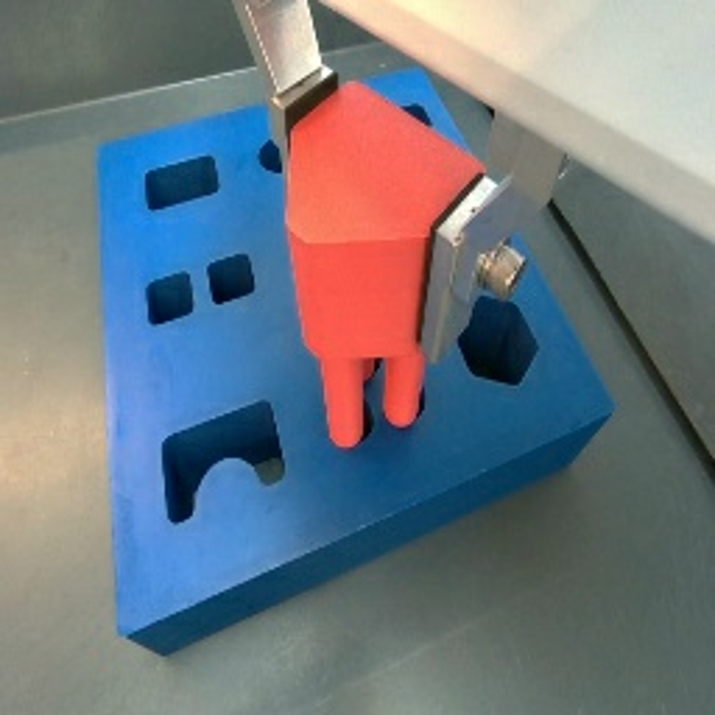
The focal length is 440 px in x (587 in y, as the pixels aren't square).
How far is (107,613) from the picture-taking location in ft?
0.683

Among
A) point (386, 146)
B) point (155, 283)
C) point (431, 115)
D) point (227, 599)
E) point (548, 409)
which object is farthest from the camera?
point (431, 115)

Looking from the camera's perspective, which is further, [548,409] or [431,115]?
[431,115]

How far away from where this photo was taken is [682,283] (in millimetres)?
255

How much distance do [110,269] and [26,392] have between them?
8.5cm

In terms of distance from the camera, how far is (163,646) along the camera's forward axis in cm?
18.7

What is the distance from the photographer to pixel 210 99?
0.381m

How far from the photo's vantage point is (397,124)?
12.9 cm

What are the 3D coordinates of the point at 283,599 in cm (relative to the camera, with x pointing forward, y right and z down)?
(20.8, -3.2, 8.7)

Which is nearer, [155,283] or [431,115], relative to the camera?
[155,283]

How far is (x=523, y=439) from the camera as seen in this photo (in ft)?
0.649

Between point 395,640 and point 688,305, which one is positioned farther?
point 688,305

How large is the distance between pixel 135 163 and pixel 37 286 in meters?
0.097

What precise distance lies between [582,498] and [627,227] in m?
0.141

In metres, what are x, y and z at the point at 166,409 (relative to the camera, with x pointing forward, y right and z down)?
(0.199, -0.084, 0.018)

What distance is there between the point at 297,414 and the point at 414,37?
14.2cm

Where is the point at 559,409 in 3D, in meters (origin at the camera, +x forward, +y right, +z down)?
(0.205, 0.099, 0.018)

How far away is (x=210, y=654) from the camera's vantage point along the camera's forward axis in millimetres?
202

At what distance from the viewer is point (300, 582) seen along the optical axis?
20.0 cm

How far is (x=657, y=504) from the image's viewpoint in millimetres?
238

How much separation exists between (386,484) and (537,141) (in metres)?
0.127

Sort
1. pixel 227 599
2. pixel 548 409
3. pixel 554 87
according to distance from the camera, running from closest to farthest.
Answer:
pixel 554 87, pixel 227 599, pixel 548 409

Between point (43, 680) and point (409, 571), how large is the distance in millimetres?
173
